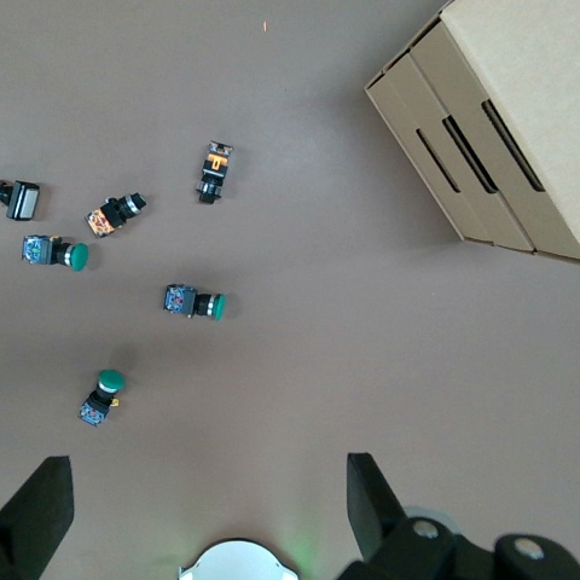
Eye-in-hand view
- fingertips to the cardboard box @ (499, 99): 21.3cm to the right, then 18.5cm up, then 21.6cm forward.
